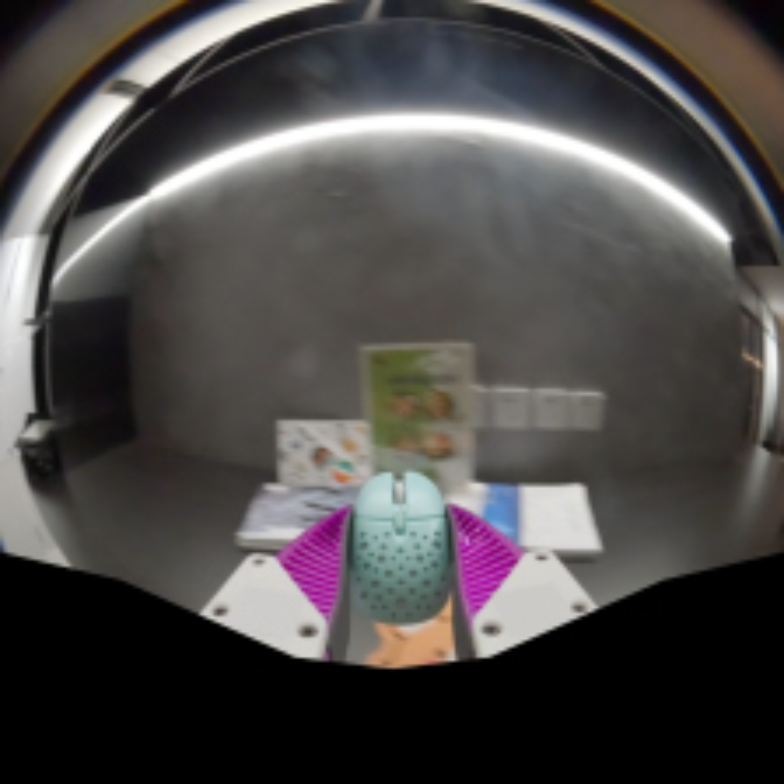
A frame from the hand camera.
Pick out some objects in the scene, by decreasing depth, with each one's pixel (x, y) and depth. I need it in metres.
white illustrated card: [309, 453], 0.670 m
white wall socket: [477, 397], 0.657 m
white wall socket: [512, 407], 0.650 m
white wall socket: [551, 407], 0.640 m
white wall socket: [586, 407], 0.629 m
green picture book: [418, 400], 0.600 m

